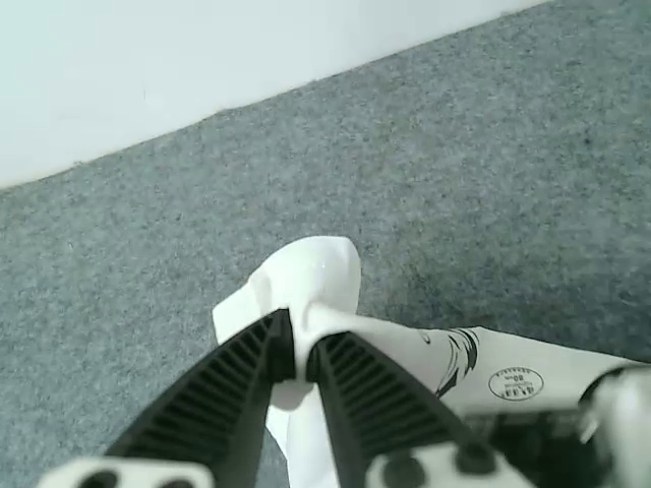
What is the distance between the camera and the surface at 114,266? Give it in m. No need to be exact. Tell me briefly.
Looking through the camera, the surface at 114,266 is about 0.45 m away.
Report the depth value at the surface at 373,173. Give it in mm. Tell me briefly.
The z-distance from the camera to the surface at 373,173 is 426 mm.
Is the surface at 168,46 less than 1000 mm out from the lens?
yes
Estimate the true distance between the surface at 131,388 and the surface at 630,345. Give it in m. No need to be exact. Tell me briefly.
distance from the surface at 131,388 to the surface at 630,345 is roughly 0.37 m
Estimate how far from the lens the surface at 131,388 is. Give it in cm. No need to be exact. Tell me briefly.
Measured from the camera, the surface at 131,388 is 38 cm away.
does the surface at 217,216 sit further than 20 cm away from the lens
yes
